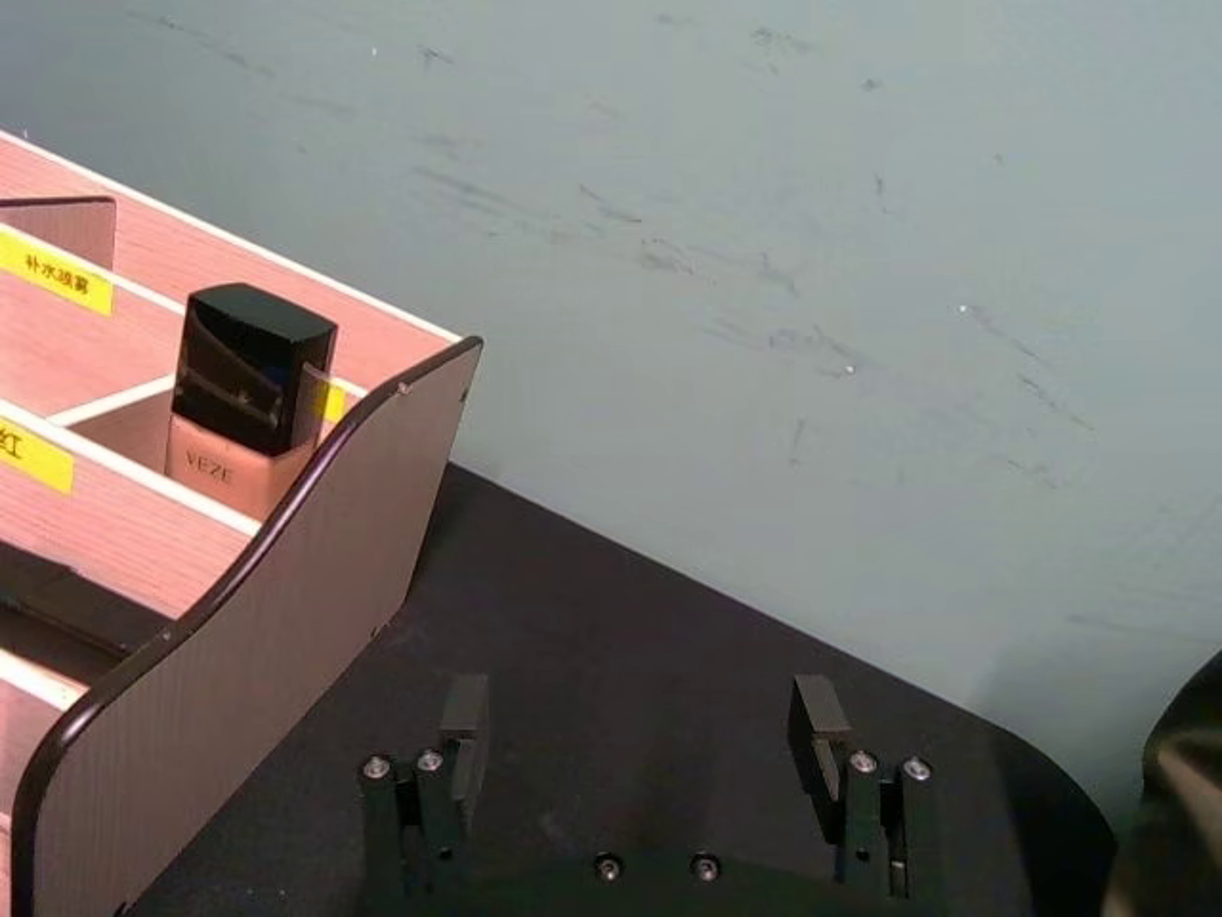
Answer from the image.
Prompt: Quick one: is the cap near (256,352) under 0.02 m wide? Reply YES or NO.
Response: NO.

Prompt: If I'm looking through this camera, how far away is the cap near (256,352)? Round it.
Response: 9 in.

